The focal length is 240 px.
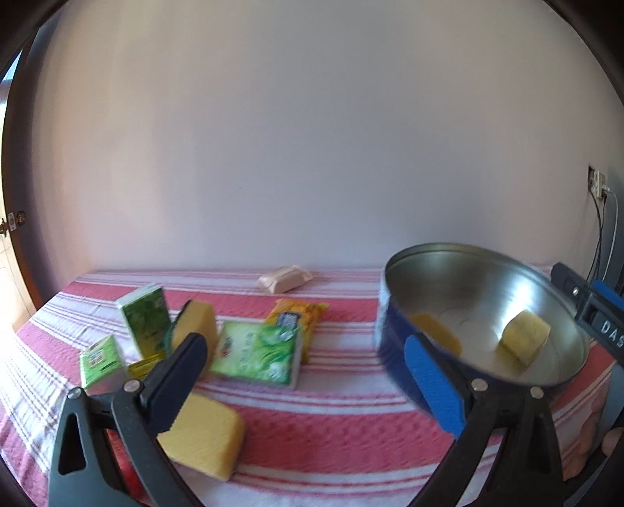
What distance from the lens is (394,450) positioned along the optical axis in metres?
0.12

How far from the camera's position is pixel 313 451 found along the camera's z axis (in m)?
0.12

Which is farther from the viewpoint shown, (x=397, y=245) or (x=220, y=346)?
(x=397, y=245)

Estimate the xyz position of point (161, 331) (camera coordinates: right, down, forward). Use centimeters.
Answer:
(-14.4, 6.6, 19.3)

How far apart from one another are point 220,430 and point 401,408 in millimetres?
130

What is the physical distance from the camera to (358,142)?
0.971ft

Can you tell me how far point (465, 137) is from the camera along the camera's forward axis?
279mm

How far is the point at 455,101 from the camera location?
255 mm

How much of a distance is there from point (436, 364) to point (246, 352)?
144mm

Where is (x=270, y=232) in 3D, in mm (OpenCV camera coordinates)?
(-58, -47, 351)

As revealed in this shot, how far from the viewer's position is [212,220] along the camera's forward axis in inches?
13.55

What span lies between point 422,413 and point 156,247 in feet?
1.46

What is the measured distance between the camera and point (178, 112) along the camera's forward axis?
273 mm

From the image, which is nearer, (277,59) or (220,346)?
(220,346)

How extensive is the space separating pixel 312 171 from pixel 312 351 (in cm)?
23.4

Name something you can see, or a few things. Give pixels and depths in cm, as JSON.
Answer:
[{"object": "yellow sponge", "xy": [203, 437], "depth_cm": 10.8}, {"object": "red-striped cloth", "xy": [332, 429], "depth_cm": 13.8}]

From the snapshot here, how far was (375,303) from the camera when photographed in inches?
10.99

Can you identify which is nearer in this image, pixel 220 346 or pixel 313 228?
pixel 220 346
